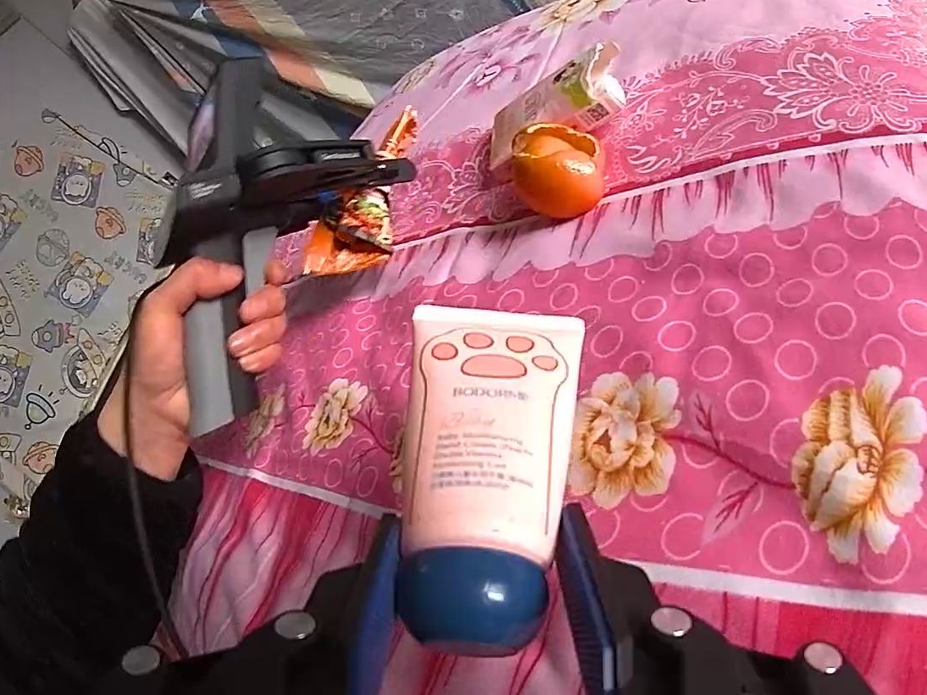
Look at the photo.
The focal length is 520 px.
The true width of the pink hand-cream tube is 4 cm.
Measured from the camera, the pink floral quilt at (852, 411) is 12 cm away.
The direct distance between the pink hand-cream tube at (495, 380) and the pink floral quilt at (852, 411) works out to 10 cm.
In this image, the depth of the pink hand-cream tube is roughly 13 cm.
